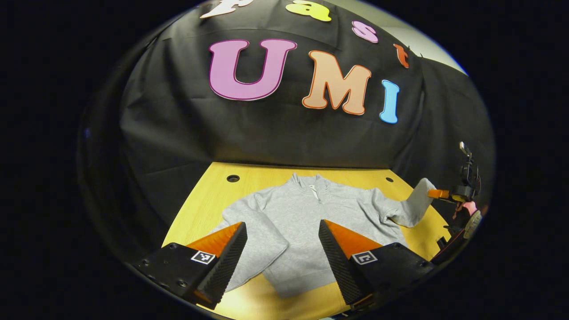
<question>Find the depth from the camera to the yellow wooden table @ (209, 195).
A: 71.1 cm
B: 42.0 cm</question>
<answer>B</answer>
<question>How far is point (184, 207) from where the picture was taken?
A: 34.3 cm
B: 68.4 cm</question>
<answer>A</answer>
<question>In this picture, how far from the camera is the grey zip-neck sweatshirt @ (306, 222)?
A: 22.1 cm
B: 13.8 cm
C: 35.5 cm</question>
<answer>C</answer>
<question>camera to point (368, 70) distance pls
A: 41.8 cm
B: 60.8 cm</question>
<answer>A</answer>
